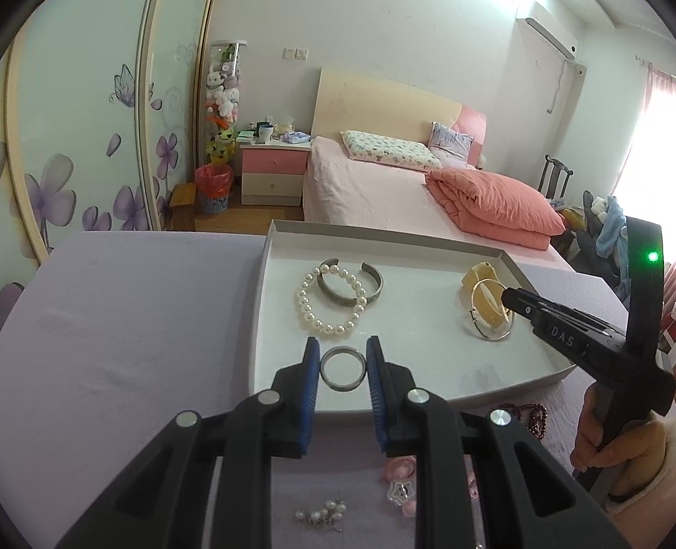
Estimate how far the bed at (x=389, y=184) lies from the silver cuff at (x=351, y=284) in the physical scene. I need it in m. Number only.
1.259
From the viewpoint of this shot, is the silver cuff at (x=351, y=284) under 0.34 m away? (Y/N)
Y
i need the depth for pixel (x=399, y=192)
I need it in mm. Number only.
1337
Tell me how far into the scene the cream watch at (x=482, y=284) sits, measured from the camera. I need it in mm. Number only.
284
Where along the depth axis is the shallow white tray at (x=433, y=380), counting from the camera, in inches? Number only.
8.2
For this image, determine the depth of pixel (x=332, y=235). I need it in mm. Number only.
310
